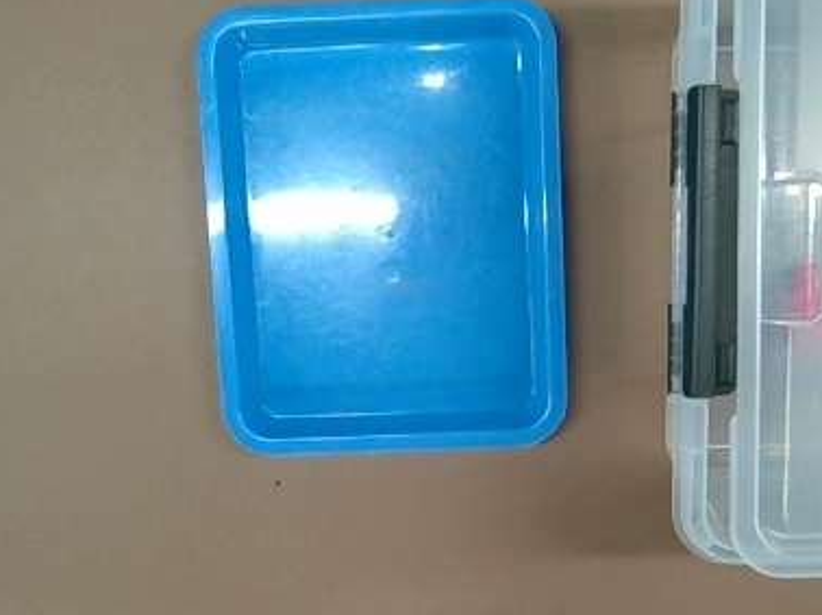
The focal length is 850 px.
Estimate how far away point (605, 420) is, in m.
0.673
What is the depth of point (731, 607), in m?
0.693
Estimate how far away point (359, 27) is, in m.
0.615
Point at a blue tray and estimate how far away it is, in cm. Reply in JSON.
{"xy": [383, 133], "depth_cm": 64.4}
